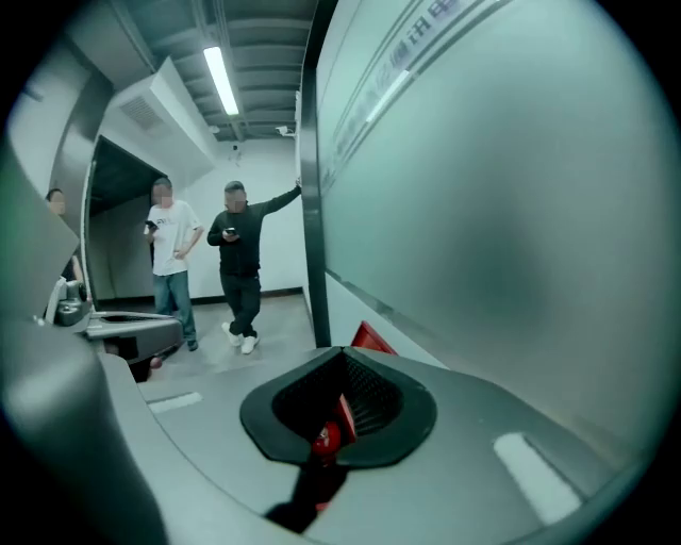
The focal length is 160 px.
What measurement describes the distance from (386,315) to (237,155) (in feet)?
12.418

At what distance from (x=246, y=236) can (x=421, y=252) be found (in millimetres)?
1357

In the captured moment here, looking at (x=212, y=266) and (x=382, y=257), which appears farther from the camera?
(x=212, y=266)

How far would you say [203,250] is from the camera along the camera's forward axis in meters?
2.503

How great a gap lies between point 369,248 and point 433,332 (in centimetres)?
25.1

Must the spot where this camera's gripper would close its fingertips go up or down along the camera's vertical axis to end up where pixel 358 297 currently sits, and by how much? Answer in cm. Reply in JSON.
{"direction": "down", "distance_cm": 4.1}

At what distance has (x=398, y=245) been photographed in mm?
292

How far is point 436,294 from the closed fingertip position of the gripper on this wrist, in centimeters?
18.4

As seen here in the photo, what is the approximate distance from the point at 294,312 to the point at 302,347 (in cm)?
95.1

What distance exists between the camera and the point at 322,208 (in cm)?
90.8

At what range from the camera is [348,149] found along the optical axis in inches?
17.51

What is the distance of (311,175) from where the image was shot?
915mm

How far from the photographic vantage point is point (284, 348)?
1443 millimetres

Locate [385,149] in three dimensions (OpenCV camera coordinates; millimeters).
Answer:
(93, -247, 278)

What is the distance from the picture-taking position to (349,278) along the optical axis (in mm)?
584

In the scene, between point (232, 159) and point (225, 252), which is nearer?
point (225, 252)

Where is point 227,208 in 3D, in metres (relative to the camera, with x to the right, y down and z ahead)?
(-0.984, -0.528, 1.163)

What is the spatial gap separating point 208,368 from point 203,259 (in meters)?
2.345

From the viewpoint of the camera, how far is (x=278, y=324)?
77.16 inches

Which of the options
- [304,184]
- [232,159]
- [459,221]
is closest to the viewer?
[459,221]

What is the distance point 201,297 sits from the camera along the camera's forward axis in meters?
2.592

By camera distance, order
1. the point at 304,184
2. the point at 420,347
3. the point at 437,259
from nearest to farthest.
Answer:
the point at 437,259 < the point at 420,347 < the point at 304,184

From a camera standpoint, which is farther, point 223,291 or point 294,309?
point 294,309

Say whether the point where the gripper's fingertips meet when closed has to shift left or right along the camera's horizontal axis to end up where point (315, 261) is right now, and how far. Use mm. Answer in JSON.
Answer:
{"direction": "left", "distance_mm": 154}

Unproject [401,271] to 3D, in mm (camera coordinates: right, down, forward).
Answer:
(115, 6, 291)

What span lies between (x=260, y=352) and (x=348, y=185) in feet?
5.307

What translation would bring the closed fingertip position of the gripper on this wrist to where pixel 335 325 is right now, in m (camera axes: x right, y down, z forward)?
(-0.022, 0.269, 0.775)
